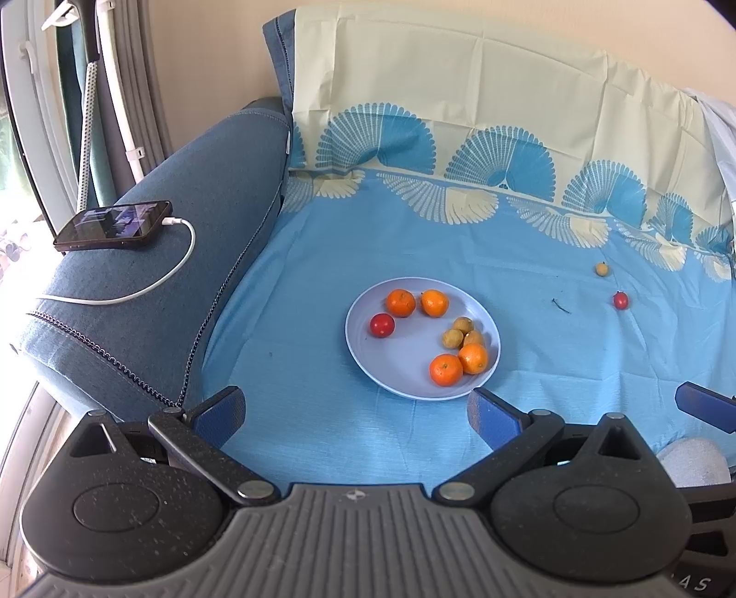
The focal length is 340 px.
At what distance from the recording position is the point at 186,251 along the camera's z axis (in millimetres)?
324

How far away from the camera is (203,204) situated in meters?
0.394

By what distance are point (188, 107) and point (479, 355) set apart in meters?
1.003

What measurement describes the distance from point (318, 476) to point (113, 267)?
290 millimetres

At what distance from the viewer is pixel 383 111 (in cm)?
61.0

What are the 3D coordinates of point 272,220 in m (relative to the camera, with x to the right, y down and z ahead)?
(-0.153, -0.155, 0.578)

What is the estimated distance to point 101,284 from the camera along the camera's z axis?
0.258 metres

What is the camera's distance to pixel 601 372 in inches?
15.19

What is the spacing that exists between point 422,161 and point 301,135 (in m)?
0.259

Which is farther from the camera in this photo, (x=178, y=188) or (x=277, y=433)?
(x=178, y=188)

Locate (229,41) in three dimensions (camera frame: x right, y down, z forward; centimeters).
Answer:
(-34.2, -70.8, 65.4)

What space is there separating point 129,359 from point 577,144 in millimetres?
883

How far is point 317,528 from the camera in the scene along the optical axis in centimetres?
5.0

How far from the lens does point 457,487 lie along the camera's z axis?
61mm

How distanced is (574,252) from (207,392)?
0.664m

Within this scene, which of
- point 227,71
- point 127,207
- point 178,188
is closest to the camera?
point 127,207

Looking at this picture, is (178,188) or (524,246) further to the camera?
(524,246)

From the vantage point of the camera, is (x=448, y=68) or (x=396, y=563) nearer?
(x=396, y=563)

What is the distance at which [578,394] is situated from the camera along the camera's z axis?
0.364 meters

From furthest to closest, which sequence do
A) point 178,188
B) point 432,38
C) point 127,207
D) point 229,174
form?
point 432,38, point 229,174, point 178,188, point 127,207

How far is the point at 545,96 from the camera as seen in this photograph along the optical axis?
1.804 feet

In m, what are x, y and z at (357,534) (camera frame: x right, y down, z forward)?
(0.000, 0.038, 0.049)

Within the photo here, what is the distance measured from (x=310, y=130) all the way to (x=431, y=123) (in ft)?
0.810
